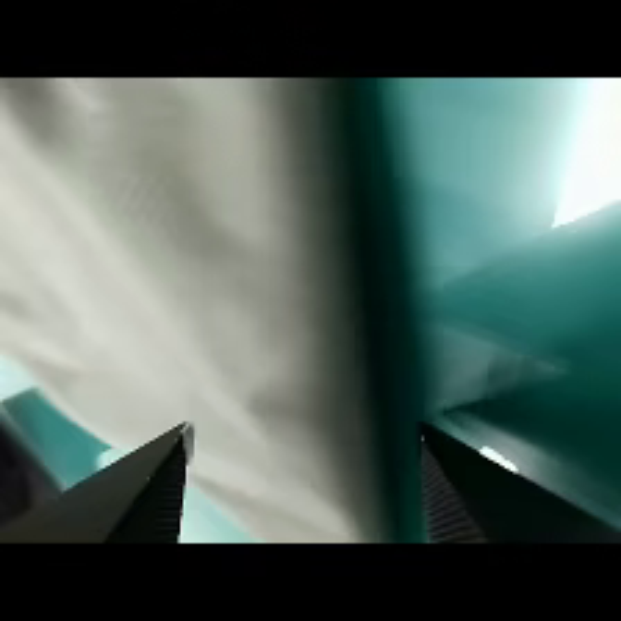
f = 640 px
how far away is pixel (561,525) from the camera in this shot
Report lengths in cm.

10.7 centimetres

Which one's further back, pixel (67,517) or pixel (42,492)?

pixel (42,492)

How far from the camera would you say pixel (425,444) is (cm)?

15.2 centimetres

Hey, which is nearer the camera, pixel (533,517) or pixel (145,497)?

pixel (533,517)

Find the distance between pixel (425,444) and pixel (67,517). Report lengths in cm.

8.3 centimetres

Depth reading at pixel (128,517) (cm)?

12.3 centimetres

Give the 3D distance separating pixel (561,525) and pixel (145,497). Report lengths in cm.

7.8 centimetres

